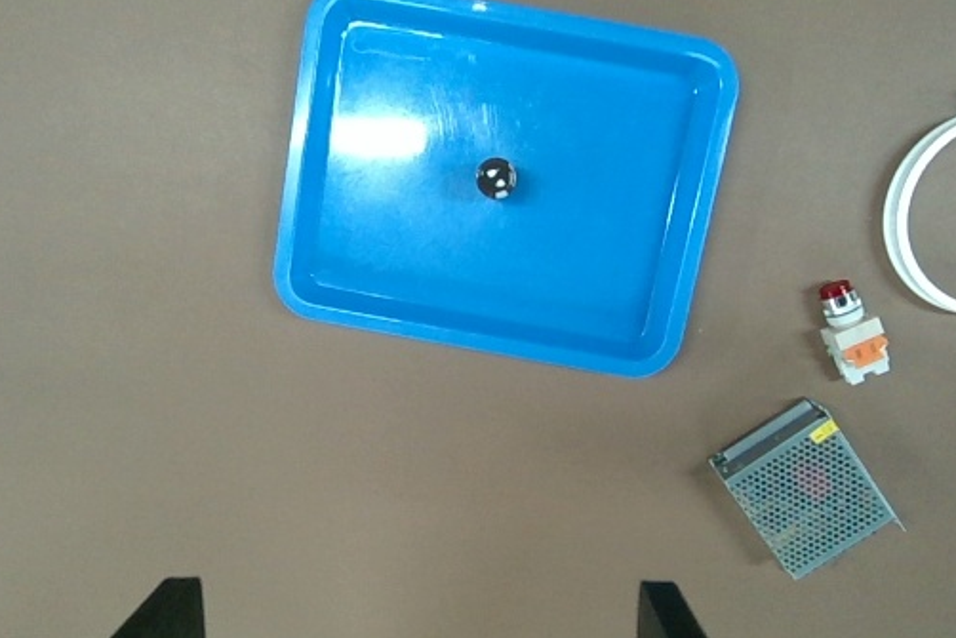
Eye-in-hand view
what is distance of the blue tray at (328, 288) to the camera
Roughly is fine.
Approx. 24 inches
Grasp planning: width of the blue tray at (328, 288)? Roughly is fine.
Approx. 13 inches
